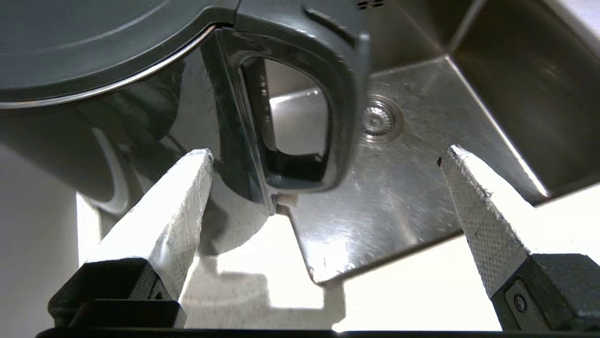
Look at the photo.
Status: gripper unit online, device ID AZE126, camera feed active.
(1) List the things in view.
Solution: A dark, shiny kettle with a handle, a metal sink with a drain, a white counter and two gripper fingers are in view.
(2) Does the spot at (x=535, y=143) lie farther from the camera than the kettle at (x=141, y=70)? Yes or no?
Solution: Yes.
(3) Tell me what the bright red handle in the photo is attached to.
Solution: The handle is dark grey or black, not red; it's on the kettle.
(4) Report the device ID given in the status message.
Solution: The device ID is AZE126.
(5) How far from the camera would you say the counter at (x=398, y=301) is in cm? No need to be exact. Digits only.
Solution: 27
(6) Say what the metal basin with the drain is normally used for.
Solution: Washing dishes and draining water
